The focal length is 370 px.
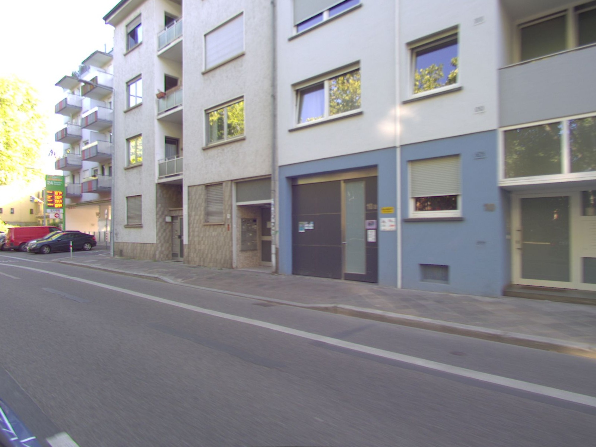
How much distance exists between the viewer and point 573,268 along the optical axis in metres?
7.75

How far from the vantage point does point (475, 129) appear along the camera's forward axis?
7.86 metres

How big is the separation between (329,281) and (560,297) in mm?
5303

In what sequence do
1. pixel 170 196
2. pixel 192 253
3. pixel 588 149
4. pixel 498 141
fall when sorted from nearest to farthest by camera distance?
pixel 588 149
pixel 498 141
pixel 192 253
pixel 170 196

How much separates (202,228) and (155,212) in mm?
3648

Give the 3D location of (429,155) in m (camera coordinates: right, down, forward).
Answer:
(2.99, -1.50, 8.53)

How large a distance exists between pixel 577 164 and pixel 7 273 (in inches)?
720

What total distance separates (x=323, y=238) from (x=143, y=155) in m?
11.0

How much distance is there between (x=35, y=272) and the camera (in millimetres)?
14622

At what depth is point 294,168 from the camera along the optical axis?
11.2 meters

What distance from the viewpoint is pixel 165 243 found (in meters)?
17.0

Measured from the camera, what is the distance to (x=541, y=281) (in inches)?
319

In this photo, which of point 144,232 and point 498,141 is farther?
point 144,232

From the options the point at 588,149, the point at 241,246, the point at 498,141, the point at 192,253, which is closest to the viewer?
the point at 588,149

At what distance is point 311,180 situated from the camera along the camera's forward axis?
11198 mm

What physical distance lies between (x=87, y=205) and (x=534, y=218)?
35.9m

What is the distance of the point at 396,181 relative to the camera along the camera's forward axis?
9.05m

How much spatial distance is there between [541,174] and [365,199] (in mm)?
3999

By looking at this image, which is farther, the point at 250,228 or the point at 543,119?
the point at 250,228

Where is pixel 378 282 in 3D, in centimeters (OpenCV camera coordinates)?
(210, 150, 972)

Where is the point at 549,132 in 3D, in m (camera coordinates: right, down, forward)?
(5.09, -1.80, 7.60)

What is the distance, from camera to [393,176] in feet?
29.8

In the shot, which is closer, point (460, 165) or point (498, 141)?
point (498, 141)
